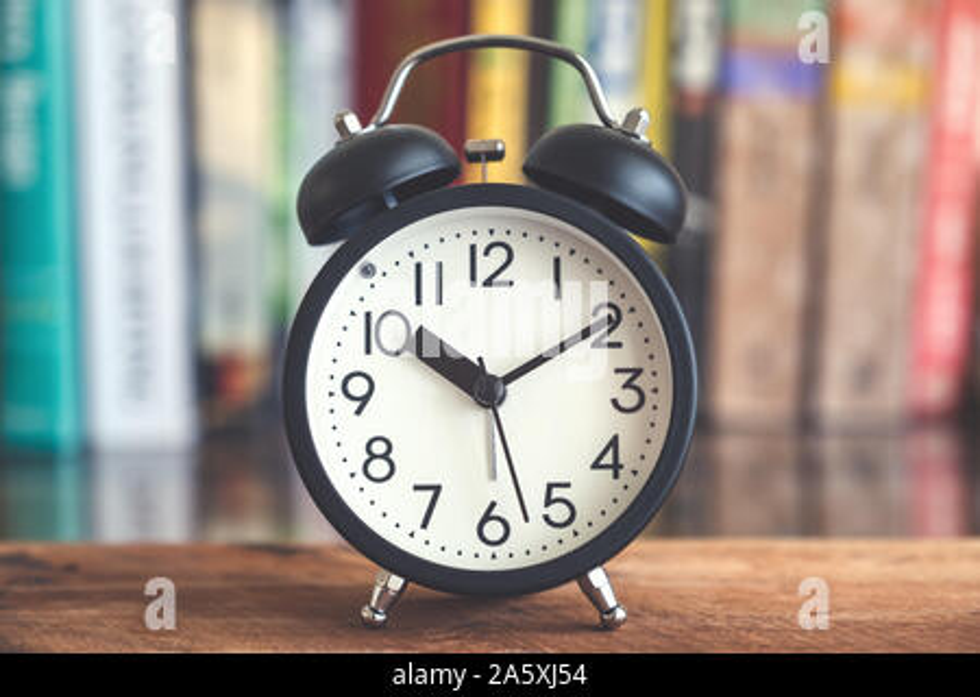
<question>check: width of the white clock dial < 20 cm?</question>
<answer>yes</answer>
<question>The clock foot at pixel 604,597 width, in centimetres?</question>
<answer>approximately 0.6 cm</answer>
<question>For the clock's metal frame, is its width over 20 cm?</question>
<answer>no</answer>
